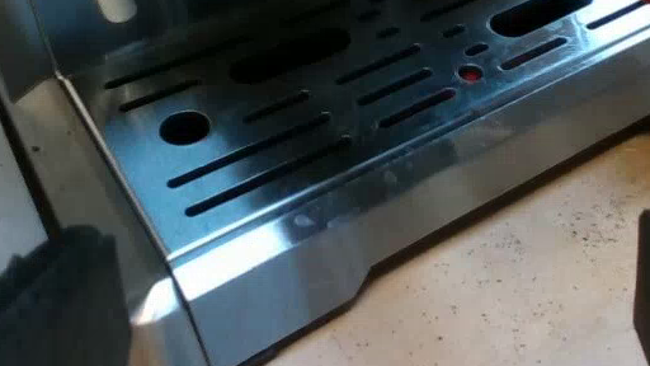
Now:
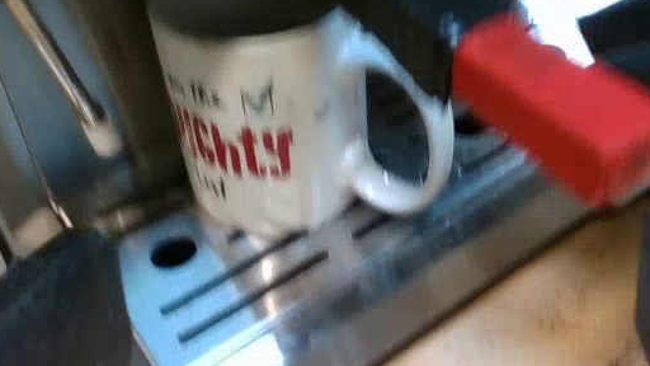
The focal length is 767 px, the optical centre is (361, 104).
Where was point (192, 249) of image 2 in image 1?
[206, 128]
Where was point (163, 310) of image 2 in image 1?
[171, 184]
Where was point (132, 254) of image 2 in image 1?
[139, 129]
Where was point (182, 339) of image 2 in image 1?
[189, 213]
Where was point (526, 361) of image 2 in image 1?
[556, 272]
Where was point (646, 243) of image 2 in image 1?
on the gripper
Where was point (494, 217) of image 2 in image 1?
[534, 117]
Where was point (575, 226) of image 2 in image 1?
[616, 140]
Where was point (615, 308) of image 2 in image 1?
out of view
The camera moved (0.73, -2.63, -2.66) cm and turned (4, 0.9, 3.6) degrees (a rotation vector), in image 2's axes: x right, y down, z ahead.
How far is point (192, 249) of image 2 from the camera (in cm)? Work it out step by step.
In image 1: (206, 128)
Lens distortion: small
With the camera's turn undone = (206, 128) rotated by (-4, -0.9, -3.6) degrees = (196, 192)
Disparity in y = 192 - 249 = -57 px
Pixels from centre = 192 - 104 = 88 px
Depth = (focal length · move down - pixels from centre · move ahead) / disparity = (767 · (-2.63) - 88 · (-2.66)) / (-57) = (-2017.21 - (-234.08)) / (-57) = -1783.13 / (-57) = 31.3 cm
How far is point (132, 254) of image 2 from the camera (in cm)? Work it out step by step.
In image 1: (139, 129)
Lens distortion: small
With the camera's turn undone = (139, 129) rotated by (-4, -0.9, -3.6) degrees = (128, 197)
Disparity in y = 197 - 254 = -57 px
Pixels from centre = 197 - 104 = 93 px
Depth = (focal length · move down - pixels from centre · move ahead) / disparity = (767 · (-2.63) - 93 · (-2.66)) / (-57) = (-2017.21 - (-247.38)) / (-57) = -1769.83 / (-57) = 31.0 cm
